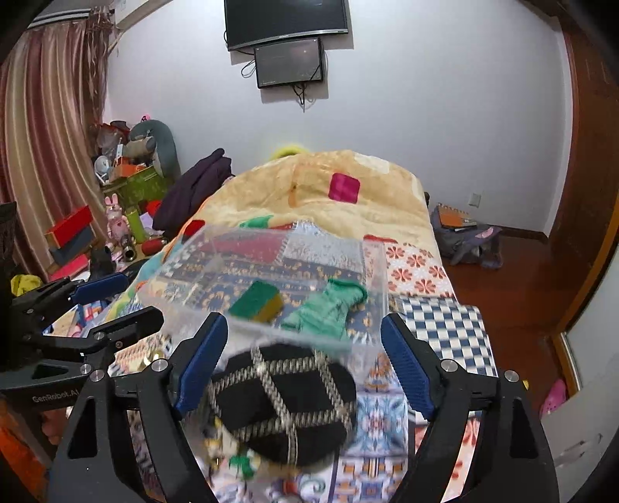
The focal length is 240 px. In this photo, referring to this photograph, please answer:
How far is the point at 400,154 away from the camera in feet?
4.198

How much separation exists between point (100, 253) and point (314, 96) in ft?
4.399

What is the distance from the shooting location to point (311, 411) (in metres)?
0.150

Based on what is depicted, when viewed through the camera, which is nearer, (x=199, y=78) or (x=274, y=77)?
(x=274, y=77)

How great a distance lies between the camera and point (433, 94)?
3.269ft

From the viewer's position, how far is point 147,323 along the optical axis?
12.1 centimetres

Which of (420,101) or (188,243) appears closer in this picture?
(188,243)

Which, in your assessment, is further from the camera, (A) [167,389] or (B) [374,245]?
(B) [374,245]

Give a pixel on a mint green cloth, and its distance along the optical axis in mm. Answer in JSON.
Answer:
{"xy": [329, 307], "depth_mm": 249}

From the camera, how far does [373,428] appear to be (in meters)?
0.170

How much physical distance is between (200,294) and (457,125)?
1.564 m

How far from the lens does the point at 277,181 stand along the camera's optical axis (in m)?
0.690

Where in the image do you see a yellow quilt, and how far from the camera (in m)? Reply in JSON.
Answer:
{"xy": [309, 193], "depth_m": 0.659}

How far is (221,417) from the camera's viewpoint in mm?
134

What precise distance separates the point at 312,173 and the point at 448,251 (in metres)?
0.968

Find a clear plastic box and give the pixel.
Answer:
[185, 266]

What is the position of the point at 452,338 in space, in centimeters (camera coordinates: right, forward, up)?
(18.4, 24.1, -10.1)

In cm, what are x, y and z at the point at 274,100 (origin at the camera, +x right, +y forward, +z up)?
(-17.2, 122.8, 94.9)

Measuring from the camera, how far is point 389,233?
0.548 meters

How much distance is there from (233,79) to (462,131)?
4.817 feet
